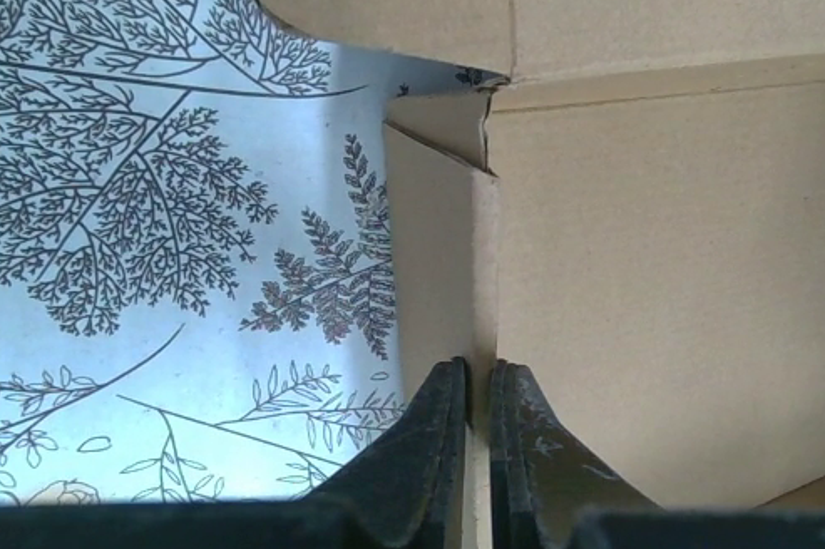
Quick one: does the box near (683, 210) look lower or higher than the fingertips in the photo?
higher

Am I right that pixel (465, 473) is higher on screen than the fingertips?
no

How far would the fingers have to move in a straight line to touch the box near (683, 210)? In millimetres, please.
107 millimeters

